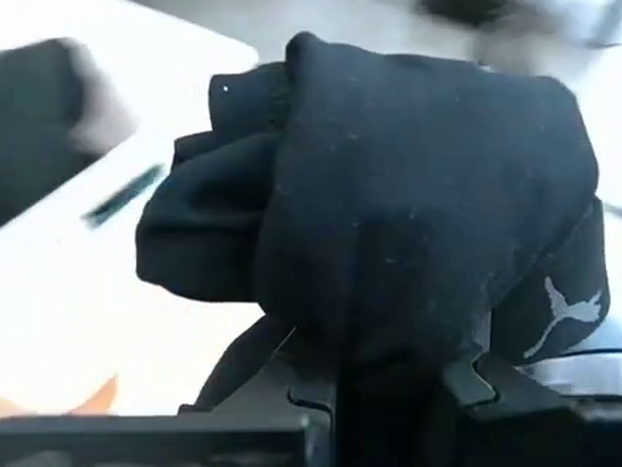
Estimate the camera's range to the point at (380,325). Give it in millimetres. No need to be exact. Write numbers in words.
Seventy-seven millimetres.
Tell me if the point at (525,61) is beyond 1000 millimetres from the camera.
Yep.
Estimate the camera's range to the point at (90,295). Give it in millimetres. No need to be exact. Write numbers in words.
Three hundred fifty millimetres.
